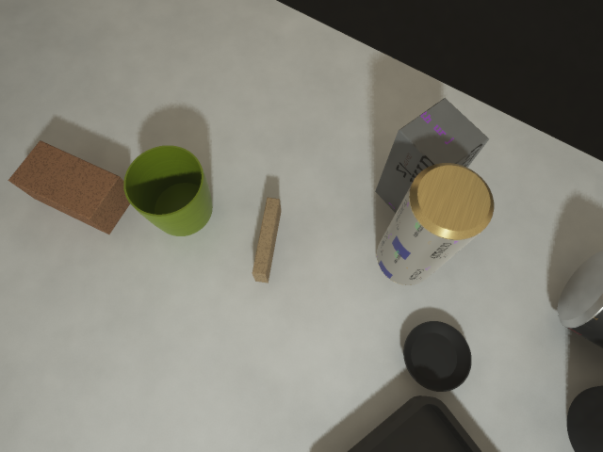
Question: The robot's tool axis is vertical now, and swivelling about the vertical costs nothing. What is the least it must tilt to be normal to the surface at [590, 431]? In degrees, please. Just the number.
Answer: 87

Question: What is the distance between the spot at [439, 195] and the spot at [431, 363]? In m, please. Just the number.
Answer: 0.163

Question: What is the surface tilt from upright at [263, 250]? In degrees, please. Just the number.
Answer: 90

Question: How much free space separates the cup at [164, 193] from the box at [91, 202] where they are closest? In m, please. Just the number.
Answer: 0.017

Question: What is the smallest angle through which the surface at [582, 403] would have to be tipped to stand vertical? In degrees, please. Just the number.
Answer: 4

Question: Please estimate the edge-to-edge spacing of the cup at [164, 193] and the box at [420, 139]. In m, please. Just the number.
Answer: 0.154

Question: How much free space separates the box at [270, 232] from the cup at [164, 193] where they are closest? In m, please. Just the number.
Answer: 0.051

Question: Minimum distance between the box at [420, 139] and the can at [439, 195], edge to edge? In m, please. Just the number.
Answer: 0.004

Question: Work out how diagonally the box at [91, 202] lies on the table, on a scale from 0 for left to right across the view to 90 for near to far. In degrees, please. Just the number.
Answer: 25

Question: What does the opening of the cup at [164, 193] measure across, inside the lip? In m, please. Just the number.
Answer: 0.062

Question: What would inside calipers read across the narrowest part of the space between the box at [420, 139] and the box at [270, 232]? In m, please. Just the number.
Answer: 0.093

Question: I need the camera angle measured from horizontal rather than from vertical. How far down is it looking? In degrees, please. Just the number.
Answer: 69

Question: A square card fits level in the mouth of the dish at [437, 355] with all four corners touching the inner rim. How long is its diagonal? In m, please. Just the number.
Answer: 0.053

